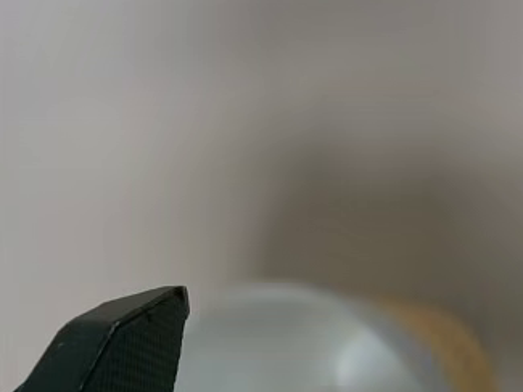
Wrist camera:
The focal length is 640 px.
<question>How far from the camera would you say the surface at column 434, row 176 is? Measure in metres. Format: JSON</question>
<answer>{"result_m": 0.201}</answer>
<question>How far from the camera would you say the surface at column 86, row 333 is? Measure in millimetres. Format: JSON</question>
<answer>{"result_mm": 76}</answer>
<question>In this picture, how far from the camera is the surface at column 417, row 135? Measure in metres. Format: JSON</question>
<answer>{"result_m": 0.205}</answer>
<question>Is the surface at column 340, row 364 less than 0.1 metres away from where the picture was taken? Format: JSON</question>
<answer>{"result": false}</answer>
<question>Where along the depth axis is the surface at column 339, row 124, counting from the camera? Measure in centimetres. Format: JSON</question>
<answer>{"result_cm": 22.0}</answer>
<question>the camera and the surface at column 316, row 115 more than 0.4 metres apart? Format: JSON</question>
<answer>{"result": false}</answer>
